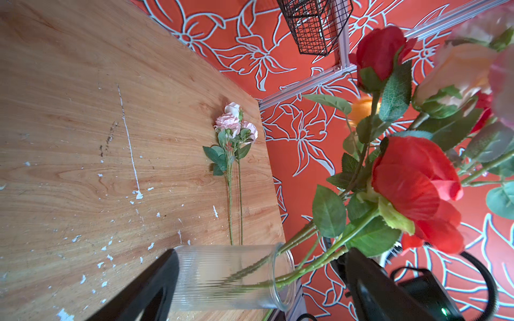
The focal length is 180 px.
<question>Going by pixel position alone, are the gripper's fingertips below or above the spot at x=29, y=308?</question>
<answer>Above.</answer>
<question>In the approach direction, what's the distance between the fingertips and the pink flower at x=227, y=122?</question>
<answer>40.6 cm.</answer>
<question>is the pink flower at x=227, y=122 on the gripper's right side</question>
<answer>No.</answer>
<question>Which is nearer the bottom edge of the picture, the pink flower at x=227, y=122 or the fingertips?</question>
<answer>The fingertips.</answer>
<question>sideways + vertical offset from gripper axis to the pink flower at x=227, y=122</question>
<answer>Left by 8.4 cm, down by 5.5 cm.</answer>
